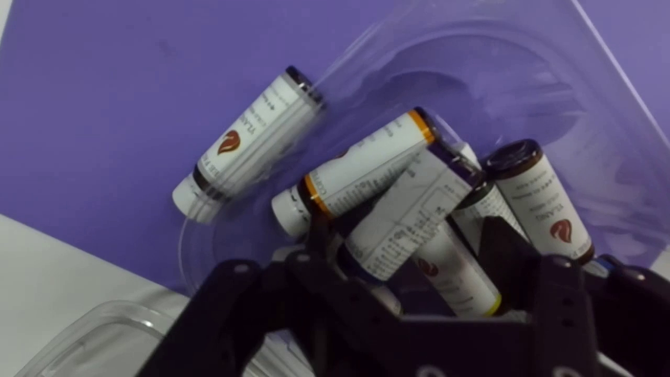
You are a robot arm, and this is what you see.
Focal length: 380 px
Question: Estimate the distance between the camera and the slanted bottle seen at 408,220. Roughly is fine.
Answer: around 14 centimeters

Question: Depth to the surface at 145,175, please. Roughly is fine.
Answer: around 19 centimeters

Question: Determine whether the surface at 620,355 is located at a distance greater than 30 centimeters from the camera. Return a boolean.
Answer: false

Question: Quick one: depth of the surface at 29,70? Roughly is fine.
Answer: around 17 centimeters

